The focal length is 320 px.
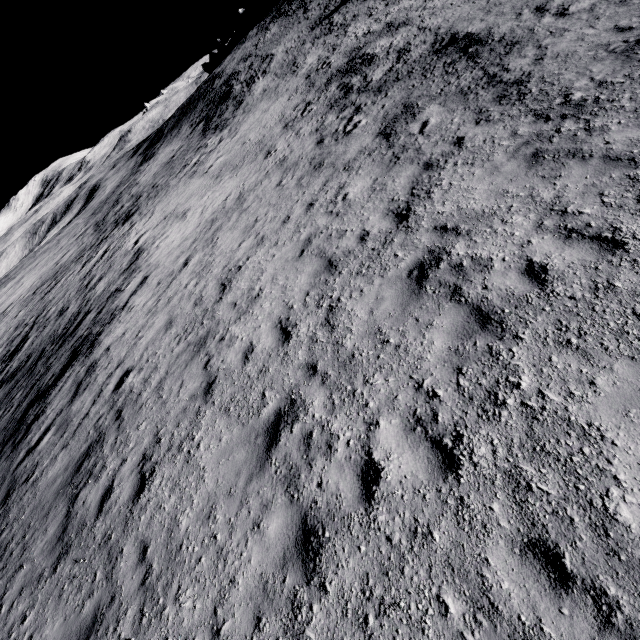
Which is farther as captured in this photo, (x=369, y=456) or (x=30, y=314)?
(x=30, y=314)

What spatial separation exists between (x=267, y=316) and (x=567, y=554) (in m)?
6.59

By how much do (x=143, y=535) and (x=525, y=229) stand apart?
8.67 meters

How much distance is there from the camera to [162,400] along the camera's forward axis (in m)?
7.86

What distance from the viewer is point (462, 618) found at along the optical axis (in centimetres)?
309

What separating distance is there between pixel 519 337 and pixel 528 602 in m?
3.02

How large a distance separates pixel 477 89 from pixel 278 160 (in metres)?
9.59

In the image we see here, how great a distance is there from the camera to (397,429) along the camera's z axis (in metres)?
4.58

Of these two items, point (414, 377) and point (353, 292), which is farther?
point (353, 292)

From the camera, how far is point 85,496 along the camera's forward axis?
702 cm

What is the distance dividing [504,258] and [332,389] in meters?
3.80

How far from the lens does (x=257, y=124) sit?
25.3 m

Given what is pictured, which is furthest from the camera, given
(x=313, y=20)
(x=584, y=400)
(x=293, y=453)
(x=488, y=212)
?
(x=313, y=20)

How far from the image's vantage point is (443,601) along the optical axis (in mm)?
3225

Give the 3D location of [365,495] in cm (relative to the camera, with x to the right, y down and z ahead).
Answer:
(60, 231, 422)

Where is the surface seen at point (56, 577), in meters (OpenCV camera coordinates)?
(-4.93, 4.82, 5.98)

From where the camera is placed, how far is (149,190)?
3166 cm

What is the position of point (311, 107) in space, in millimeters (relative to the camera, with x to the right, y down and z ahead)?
(-543, -13572, 20438)

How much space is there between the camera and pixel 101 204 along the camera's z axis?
46.2m

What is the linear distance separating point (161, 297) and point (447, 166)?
10695 millimetres

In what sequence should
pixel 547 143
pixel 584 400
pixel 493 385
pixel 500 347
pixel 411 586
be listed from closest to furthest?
pixel 411 586, pixel 584 400, pixel 493 385, pixel 500 347, pixel 547 143

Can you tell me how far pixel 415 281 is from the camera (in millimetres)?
6309

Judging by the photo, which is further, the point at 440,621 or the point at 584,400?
the point at 584,400
